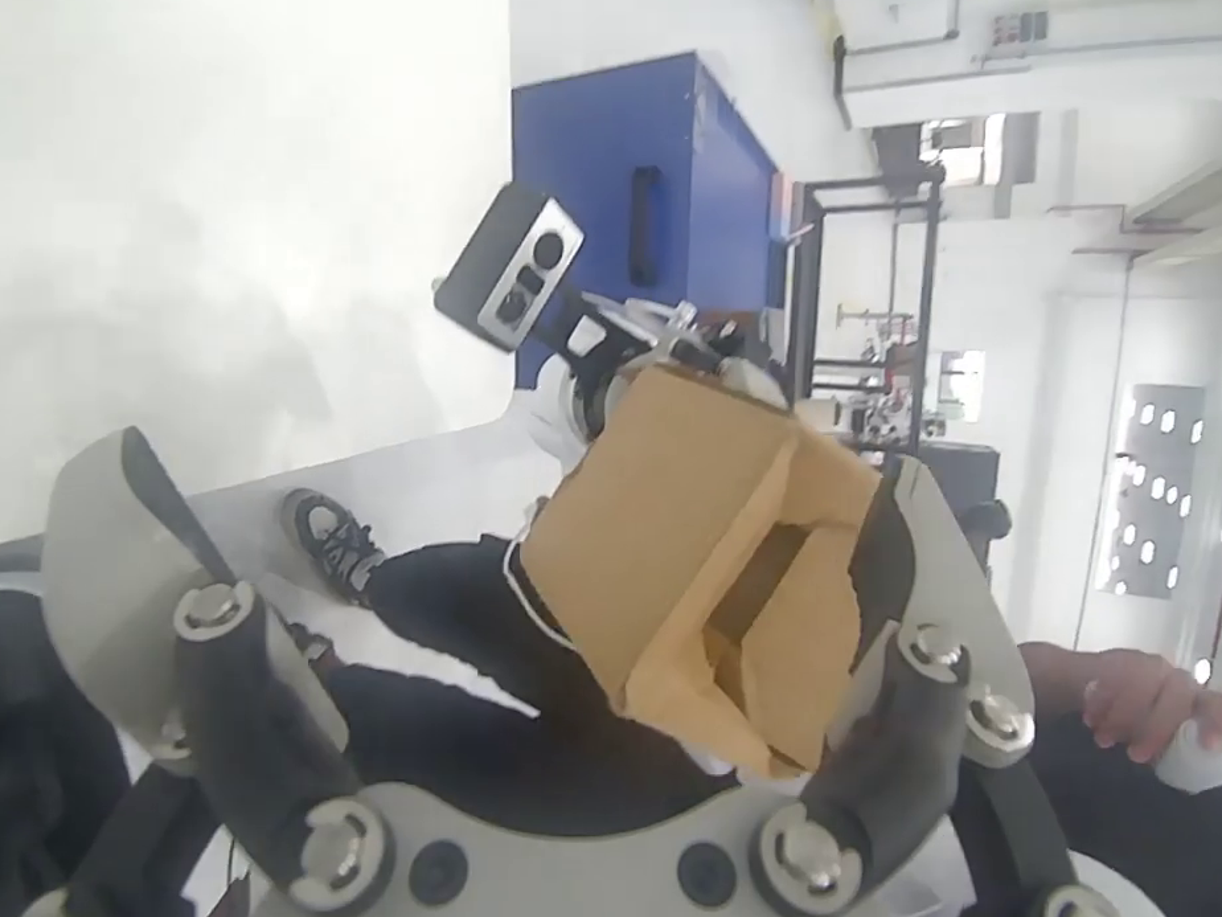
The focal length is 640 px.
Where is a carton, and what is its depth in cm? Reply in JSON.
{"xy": [694, 549], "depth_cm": 15.3}
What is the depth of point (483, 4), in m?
0.613
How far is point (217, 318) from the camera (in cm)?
40.8
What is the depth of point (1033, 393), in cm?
613.8
